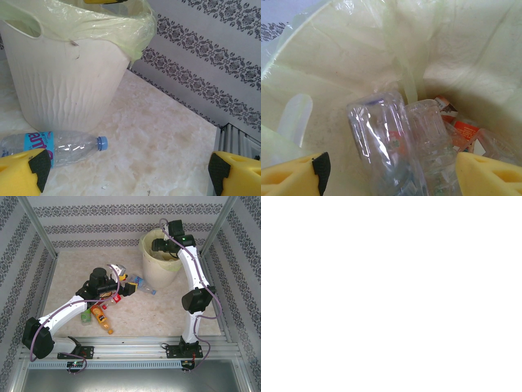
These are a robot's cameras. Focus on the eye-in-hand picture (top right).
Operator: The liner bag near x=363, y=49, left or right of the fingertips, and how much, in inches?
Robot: 1.1 to the left
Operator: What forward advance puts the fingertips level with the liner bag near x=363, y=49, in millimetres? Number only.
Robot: 99
